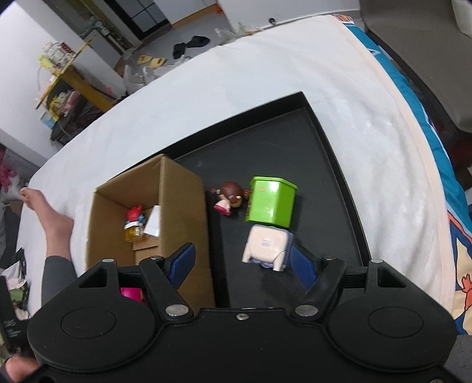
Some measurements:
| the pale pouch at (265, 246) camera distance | 207 millimetres |
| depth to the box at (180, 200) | 232 millimetres |
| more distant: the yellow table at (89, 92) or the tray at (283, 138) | the yellow table |
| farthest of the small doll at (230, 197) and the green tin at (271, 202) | the small doll |
